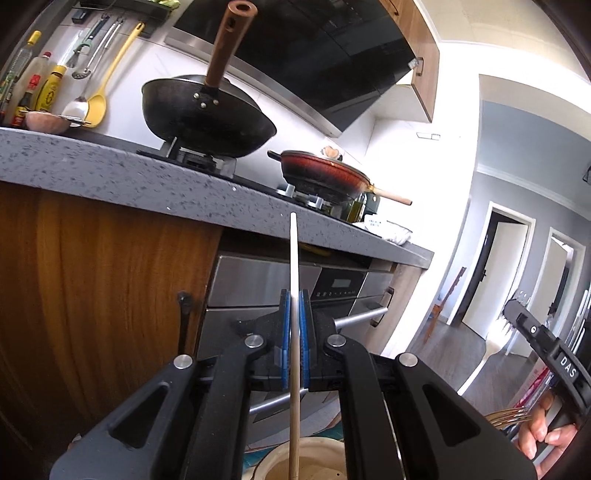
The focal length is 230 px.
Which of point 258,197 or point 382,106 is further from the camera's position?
point 382,106

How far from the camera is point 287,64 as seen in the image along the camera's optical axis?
0.653 meters

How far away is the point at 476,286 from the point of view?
10.052 feet

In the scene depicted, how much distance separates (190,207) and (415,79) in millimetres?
1147

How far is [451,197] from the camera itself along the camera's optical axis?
905 mm

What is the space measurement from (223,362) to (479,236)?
12.610 ft

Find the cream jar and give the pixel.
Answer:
(306, 459)

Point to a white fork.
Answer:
(493, 347)

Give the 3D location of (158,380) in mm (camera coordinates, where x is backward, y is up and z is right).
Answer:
(-55, -46, -44)

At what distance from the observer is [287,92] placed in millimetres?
758

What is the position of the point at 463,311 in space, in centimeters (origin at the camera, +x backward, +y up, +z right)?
(-315.4, -125.7, 311.7)

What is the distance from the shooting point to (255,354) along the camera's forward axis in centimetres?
7.1

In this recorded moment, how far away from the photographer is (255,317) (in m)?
0.337

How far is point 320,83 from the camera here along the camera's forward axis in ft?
2.479

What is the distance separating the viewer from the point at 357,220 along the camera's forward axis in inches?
38.27

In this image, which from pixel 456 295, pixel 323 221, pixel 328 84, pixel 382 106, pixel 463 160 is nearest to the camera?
pixel 323 221

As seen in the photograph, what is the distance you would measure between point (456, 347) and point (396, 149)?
246.7 centimetres

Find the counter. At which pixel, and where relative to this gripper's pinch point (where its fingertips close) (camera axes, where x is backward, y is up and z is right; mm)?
[110,170], offset (-1, 92, -145)

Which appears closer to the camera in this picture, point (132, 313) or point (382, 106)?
point (132, 313)

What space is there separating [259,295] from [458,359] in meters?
2.620
